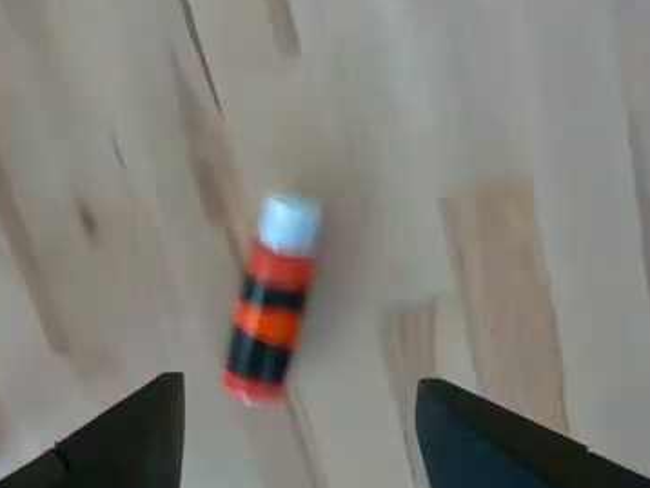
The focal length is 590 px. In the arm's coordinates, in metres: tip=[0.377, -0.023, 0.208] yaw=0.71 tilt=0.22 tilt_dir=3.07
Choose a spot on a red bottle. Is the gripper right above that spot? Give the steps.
Red bottle: pixel (267, 305)
Spot straight below the gripper: (329, 261)
Gap right in the picture ≈ -0.028 m
Gap up in the picture ≈ -0.017 m
Picture right, in the arm's axes = (cos(yaw), sin(yaw)) = (cos(0.71), sin(0.71)) = (0.758, 0.652)
Picture up, in the arm's axes = (-sin(yaw), cos(yaw)) = (-0.652, 0.758)
Move = gap right * picture right + gap up * picture up = -0.028 * (0.758, 0.652) + (-0.017) * (-0.652, 0.758) = (-0.010, -0.031) m
Target = tip + move = (0.377, -0.023) + (-0.010, -0.031) = (0.367, -0.054) m
Length of the move = sqrt((-0.010)^2 + (-0.031)^2) = 0.033 m
Lined up (within 0.02 m)? 0.033 >= 0.02, so no
